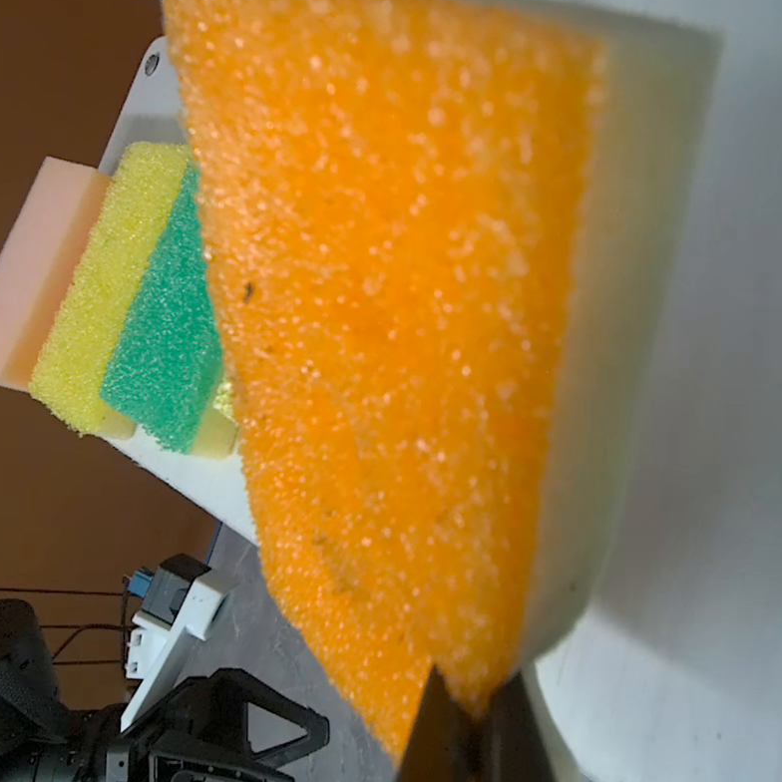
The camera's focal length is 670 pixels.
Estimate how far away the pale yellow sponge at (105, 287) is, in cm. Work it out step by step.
Real size ≈ 12.5 cm
Edge pixels: (77, 430), (135, 144)
Size in the image = √((135 - 77)² + (430 - 144)²) = 292 px
Distance from the camera = focal length · real size / size in the image = 670 · 12.5 / 292 = 28.7 cm
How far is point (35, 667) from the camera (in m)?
0.39
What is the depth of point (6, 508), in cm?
68.9
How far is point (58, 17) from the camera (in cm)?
66.9
